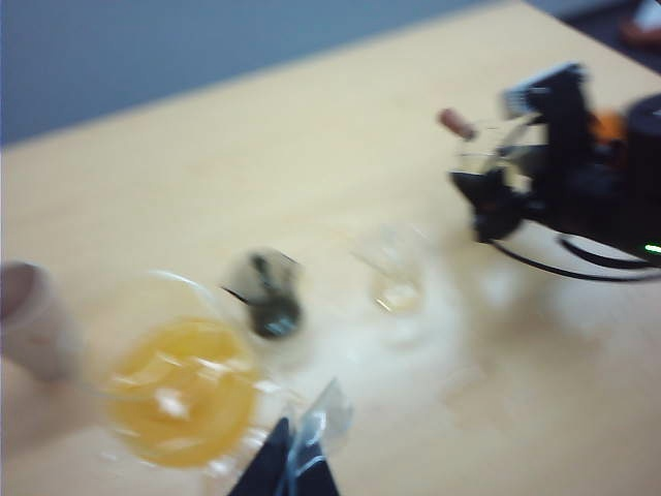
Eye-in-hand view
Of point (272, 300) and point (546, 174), point (546, 174) is higher.
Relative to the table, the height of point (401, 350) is 0.00 metres.
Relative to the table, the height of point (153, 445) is 0.16 metres.
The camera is 0.38 metres above the table.
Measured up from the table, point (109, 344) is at 0.00 metres.
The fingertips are 0.28 metres off the table.
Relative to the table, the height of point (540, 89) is 0.18 metres.
